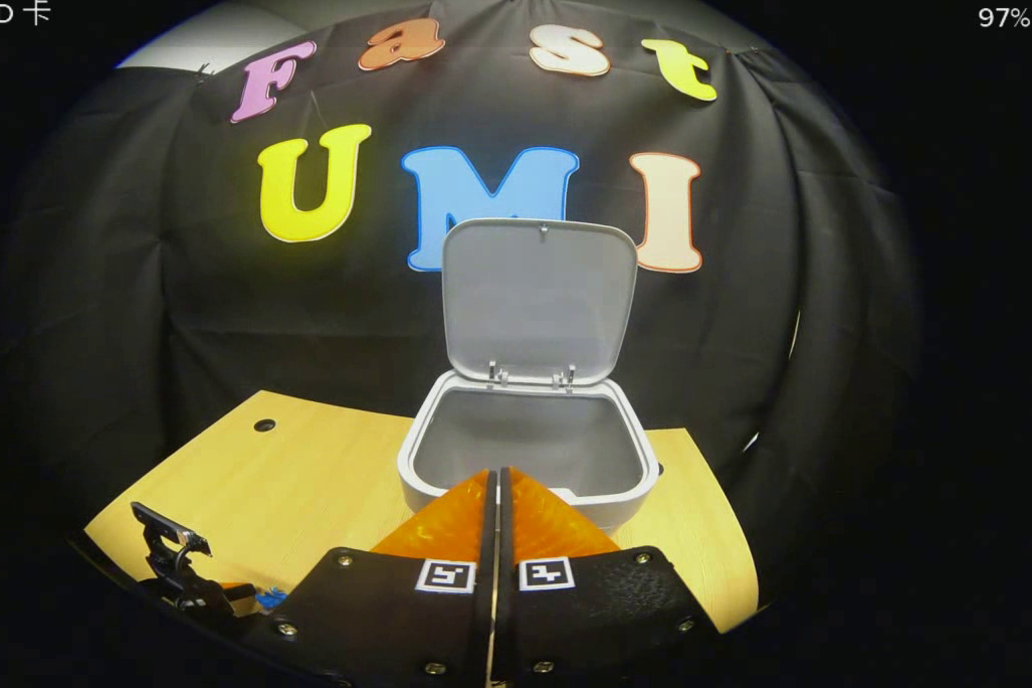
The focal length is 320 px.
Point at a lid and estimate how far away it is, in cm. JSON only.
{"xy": [540, 275], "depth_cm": 30.1}
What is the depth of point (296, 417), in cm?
59.0
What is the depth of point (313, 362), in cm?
66.4
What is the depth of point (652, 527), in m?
0.382
